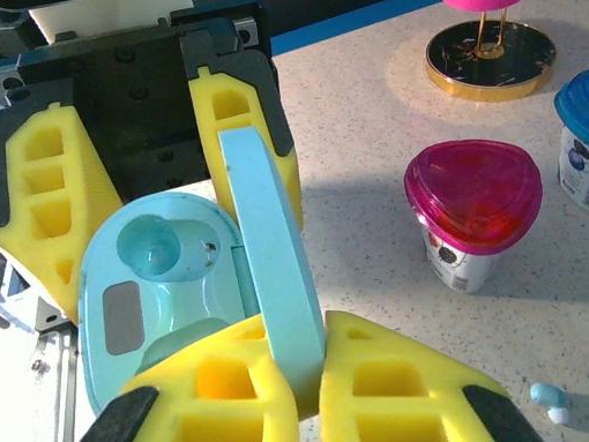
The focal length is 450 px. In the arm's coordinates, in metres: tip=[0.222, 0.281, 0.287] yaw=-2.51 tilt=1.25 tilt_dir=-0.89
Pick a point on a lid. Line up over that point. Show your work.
Lid: at (277, 257)
Spot straight below the gripper: (308, 337)
Offset right in the picture ≈ -0.001 m
Offset up in the picture ≈ 0.002 m
Picture right, in the arm's axes = (cos(yaw), sin(yaw)) = (cos(-2.51), sin(-2.51)) = (-0.807, -0.590)
Picture up, in the arm's axes = (-sin(yaw), cos(yaw)) = (0.590, -0.807)
Move = offset right × picture right + offset up × picture up = -0.001 × (-0.807, -0.590) + 0.002 × (0.590, -0.807) = (0.002, -0.001) m
New position = tip + move = (0.222, 0.281) + (0.002, -0.001) = (0.224, 0.280) m
Distance to move = √(0.002² + (-0.001)²) = 0.002 m
Already lined up (within 0.02 m)? 0.002 < 0.02, so yes
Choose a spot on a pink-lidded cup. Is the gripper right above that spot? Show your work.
Pink-lidded cup: at (474, 205)
Spot straight below the gripper: (308, 337)
Offset right in the picture ≈ 0.093 m
Offset up in the picture ≈ 0.163 m
Picture right, in the arm's axes = (cos(yaw), sin(yaw)) = (cos(-2.51), sin(-2.51)) = (-0.807, -0.590)
Picture up, in the arm's axes = (-sin(yaw), cos(yaw)) = (0.590, -0.807)
Move = offset right × picture right + offset up × picture up = 0.093 × (-0.807, -0.590) + 0.163 × (0.590, -0.807) = (0.021, -0.186) m
New position = tip + move = (0.222, 0.281) + (0.021, -0.186) = (0.243, 0.095) m
Distance to move = √(0.021² + (-0.186)²) = 0.187 m
Lined up (within 0.02 m)? 0.187 ≥ 0.02, so no
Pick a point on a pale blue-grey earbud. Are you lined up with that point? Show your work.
Pale blue-grey earbud: at (549, 399)
Spot straight below the gripper: (308, 337)
Offset right in the picture ≈ 0.127 m
Offset up in the picture ≈ 0.064 m, after correcting for the viewing angle (in raw pixels, the point is below the landing spot)
Picture right, in the arm's axes = (cos(yaw), sin(yaw)) = (cos(-2.51), sin(-2.51)) = (-0.807, -0.590)
Picture up, in the arm's axes = (-sin(yaw), cos(yaw)) = (0.590, -0.807)
Move = offset right × picture right + offset up × picture up = 0.127 × (-0.807, -0.590) + 0.064 × (0.590, -0.807) = (-0.065, -0.127) m
New position = tip + move = (0.222, 0.281) + (-0.065, -0.127) = (0.157, 0.154) m
Distance to move = √((-0.065)² + (-0.127)²) = 0.143 m
Lined up (within 0.02 m)? 0.143 ≥ 0.02, so no
